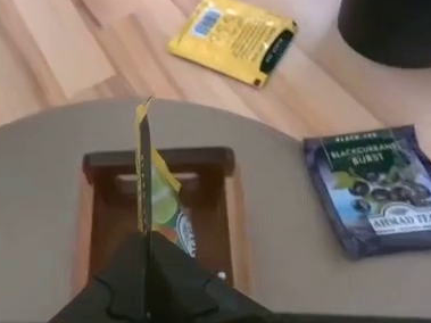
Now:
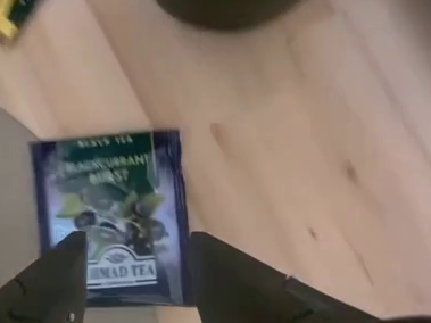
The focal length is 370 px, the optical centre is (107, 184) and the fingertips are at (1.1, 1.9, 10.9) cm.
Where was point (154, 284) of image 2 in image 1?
out of view
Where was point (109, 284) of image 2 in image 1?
[402, 230]
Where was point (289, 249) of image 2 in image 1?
out of view
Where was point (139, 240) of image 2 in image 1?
[413, 197]
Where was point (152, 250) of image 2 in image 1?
[427, 204]
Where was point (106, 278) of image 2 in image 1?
[397, 225]
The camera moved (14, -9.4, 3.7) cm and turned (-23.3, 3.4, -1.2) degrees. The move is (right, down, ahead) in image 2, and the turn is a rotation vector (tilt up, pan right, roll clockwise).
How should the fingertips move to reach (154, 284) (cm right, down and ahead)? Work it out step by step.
Same point in image 1: out of view, so can't triangulate
Depth ~ 15.5 cm
Right of the camera = (x - centre x) * depth / focal length = (154 - 107) * 15.5 / 370 = 2.0 cm
Down from the camera = (y - centre y) * depth / focal length = (284 - 184) * 15.5 / 370 = 4.2 cm
From the fingertips = (right, down, depth) - fingertips = (2.0, 4.2, 15.5) - (1.1, 1.9, 10.9) = (0.9, 2.3, 4.6) cm
Between the fingers? no
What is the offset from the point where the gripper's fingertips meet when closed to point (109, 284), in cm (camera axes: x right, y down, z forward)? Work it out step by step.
Same point in image 1: (402, 230)
Lens distortion: small
Corrected for the turn = (402, 230) rotated by (23.3, -3.4, 1.2) degrees = (376, 84)
Parallax in x = 376 - 109 = 267 px
Pixels from centre = 376 - 107 = 269 px
Depth = (focal length * move right - pixels from centre * move ahead) / parallax = (370 * 14 - 269 * 3.7) / 267 = (5180 - 995.3) / 267 = 4184.7 / 267 = 15.7 cm
Right of the camera = (x - centre x) * depth / focal length = (109 - 107) * 15.7 / 370 = 0.1 cm
Down from the camera = (y - centre y) * depth / focal length = (284 - 184) * 15.7 / 370 = 4.2 cm
From the fingertips = (right, down, depth) - fingertips = (0.1, 4.2, 15.7) - (1.1, 1.9, 10.9) = (-1.0, 2.3, 4.8) cm
Between the fingers? no
